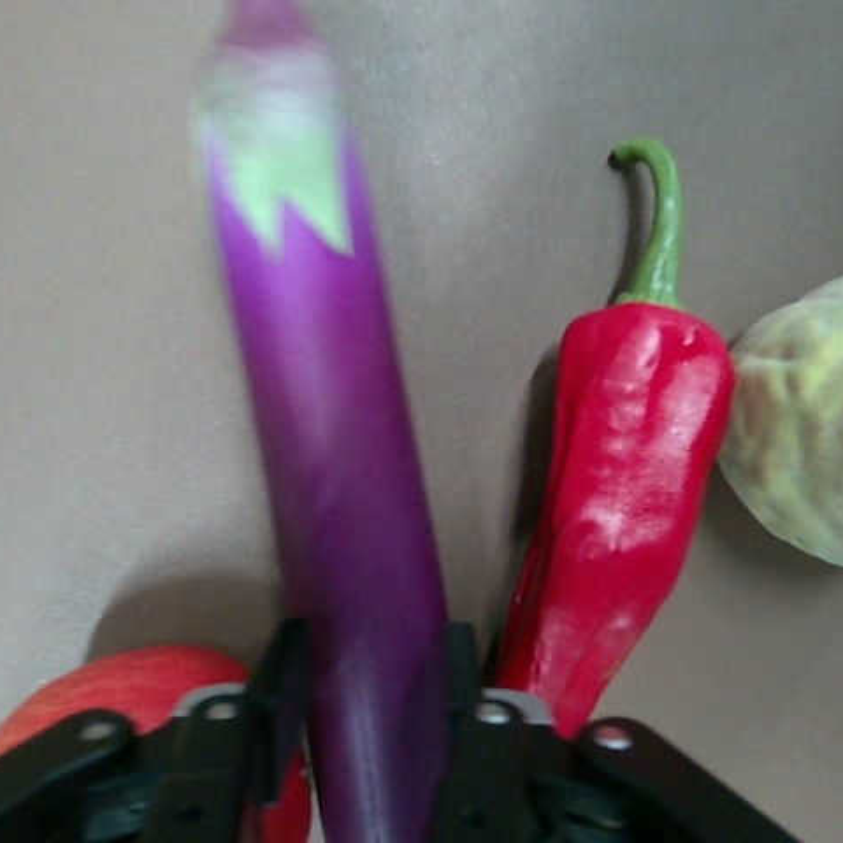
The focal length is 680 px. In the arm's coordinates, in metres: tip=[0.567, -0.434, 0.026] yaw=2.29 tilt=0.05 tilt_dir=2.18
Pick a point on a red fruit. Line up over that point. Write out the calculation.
Red fruit: pixel (143, 684)
Where the gripper would land: (373, 686)
Error right in the picture ~ -0.049 m
Error up in the picture ~ 0.011 m
Picture right, in the arm's axes = (cos(yaw), sin(yaw)) = (cos(2.29), sin(2.29)) = (-0.659, 0.752)
Picture up, in the arm's axes = (-sin(yaw), cos(yaw)) = (-0.752, -0.659)
Move = error right * picture right + error up * picture up = -0.049 * (-0.659, 0.752) + 0.011 * (-0.752, -0.659) = (0.024, -0.044) m
Goal = tip + move = (0.567, -0.434) + (0.024, -0.044) = (0.591, -0.478) m
Distance to move = sqrt(0.024**2 + (-0.044)**2) = 0.050 m
Lined up to begin with (within 0.02 m)? 0.050 >= 0.02, so no
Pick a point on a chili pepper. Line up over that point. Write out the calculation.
Chili pepper: pixel (647, 376)
Where the gripper would land: (373, 686)
Error right in the picture ~ 0.064 m
Error up in the picture ~ 0.073 m
Picture right, in the arm's axes = (cos(yaw), sin(yaw)) = (cos(2.29), sin(2.29)) = (-0.659, 0.752)
Picture up, in the arm's axes = (-sin(yaw), cos(yaw)) = (-0.752, -0.659)
Move = error right * picture right + error up * picture up = 0.064 * (-0.659, 0.752) + 0.073 * (-0.752, -0.659) = (-0.097, 0.000) m
Goal = tip + move = (0.567, -0.434) + (-0.097, 0.000) = (0.470, -0.434) m
Distance to move = sqrt((-0.097)**2 + 0.000**2) = 0.097 m
Lined up to begin with (within 0.02 m)? 0.097 >= 0.02, so no
